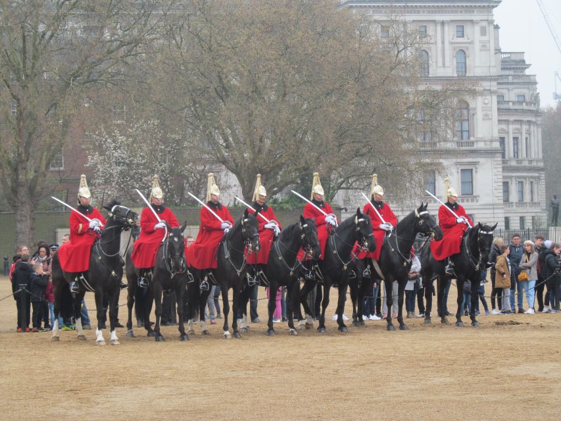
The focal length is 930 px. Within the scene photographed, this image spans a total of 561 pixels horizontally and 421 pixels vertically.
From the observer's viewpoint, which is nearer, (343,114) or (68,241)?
(68,241)

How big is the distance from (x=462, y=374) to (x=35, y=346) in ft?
29.9

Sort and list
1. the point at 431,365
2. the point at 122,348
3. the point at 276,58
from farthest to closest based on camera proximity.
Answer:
the point at 276,58 > the point at 122,348 > the point at 431,365

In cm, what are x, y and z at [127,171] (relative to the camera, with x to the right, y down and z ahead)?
(-971, -248, 5869)

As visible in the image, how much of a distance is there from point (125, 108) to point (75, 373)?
34453 millimetres

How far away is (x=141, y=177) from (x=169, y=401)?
4766cm

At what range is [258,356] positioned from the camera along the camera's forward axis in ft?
52.4

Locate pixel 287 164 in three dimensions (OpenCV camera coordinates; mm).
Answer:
(339, -2390, 47719)

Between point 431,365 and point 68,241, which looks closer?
point 431,365

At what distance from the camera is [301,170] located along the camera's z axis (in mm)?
47594

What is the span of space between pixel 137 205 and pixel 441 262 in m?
36.1

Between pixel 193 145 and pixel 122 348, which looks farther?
pixel 193 145

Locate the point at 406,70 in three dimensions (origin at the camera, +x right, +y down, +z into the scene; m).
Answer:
(7.10, -7.86, 52.06)

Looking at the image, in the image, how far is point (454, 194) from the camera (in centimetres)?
2219

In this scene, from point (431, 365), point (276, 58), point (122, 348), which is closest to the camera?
point (431, 365)

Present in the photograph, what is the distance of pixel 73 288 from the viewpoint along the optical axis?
1898cm

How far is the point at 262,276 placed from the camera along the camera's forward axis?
20.4 meters

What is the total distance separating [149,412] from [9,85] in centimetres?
3166

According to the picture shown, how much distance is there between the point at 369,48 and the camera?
48188mm

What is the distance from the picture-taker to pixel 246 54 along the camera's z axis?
43281 mm

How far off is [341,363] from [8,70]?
29.8m

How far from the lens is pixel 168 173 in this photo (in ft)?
189

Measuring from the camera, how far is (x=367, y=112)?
47.2m
